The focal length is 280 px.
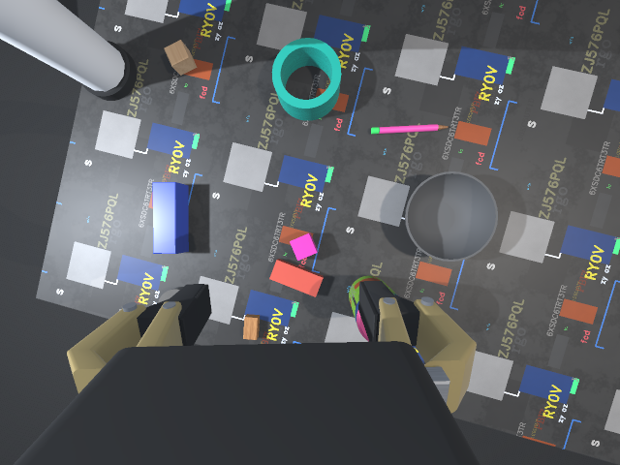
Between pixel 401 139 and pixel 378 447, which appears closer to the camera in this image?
pixel 378 447

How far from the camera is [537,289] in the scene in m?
0.440

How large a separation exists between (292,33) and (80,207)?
1.520 ft

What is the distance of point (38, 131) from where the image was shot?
116.0 cm

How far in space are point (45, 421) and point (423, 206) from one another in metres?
1.752

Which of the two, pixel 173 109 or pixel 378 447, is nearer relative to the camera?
pixel 378 447

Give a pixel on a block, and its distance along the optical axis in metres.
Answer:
(303, 246), 0.426 metres

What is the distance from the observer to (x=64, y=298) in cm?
48.6

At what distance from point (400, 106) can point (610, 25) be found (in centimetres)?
33.4

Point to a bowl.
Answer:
[451,216]

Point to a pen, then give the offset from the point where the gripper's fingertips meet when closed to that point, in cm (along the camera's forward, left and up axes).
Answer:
(408, 129), offset (30.2, -16.6, 19.3)

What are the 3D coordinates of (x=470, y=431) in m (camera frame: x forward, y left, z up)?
(1.094, -0.633, -0.787)

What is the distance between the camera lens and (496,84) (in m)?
0.434

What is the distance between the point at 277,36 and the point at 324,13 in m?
0.083

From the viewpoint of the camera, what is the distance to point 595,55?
0.425m

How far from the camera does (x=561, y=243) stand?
43.6cm

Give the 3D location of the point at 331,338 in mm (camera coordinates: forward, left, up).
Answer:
(461, -36, -177)

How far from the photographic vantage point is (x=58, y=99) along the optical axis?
45.33 inches

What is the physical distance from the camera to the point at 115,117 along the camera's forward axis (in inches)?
18.54
